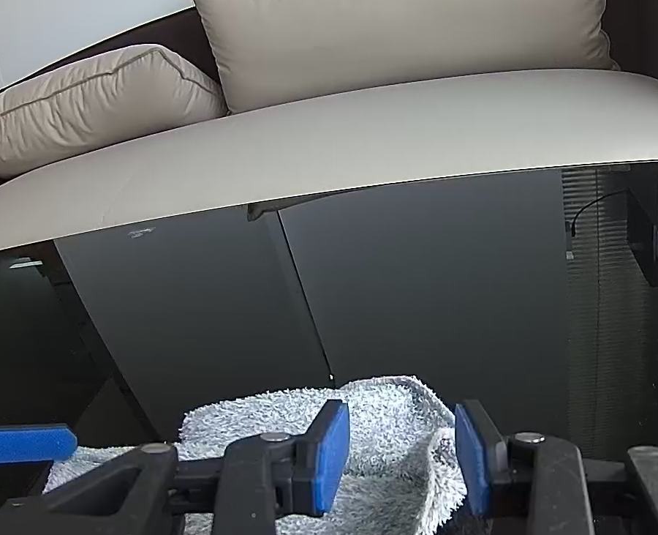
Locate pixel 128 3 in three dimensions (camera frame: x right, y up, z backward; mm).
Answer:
(-660, 832, -1500)

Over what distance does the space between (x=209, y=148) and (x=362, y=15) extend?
438 mm

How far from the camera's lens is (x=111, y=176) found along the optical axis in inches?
39.19

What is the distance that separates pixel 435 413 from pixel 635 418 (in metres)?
0.09

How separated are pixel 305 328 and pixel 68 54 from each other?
176.2cm

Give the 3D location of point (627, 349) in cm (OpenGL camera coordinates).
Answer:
(14.8, -4.0, -23.9)

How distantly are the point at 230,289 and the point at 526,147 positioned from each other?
40.9 cm

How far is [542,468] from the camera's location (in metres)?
0.08

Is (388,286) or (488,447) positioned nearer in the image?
(488,447)

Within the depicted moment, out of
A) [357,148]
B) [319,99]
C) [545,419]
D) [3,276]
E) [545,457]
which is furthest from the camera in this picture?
[319,99]

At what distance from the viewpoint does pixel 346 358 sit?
0.973 ft

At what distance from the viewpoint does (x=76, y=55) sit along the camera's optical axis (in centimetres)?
152.8

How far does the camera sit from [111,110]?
4.039 ft

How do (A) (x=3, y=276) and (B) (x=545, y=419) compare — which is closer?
(B) (x=545, y=419)

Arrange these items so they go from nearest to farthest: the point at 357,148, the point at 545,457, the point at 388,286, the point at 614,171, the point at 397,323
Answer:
the point at 545,457
the point at 397,323
the point at 388,286
the point at 614,171
the point at 357,148

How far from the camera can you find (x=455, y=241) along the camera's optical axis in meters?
0.38

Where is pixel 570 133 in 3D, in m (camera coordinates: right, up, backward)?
(0.303, 0.174, -0.629)

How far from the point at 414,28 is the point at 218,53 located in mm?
488

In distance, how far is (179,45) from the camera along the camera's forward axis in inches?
53.65

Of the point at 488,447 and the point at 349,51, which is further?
the point at 349,51

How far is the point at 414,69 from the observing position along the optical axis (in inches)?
43.32

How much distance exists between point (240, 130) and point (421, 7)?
0.45 metres

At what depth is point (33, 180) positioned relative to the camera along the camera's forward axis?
4.090 ft
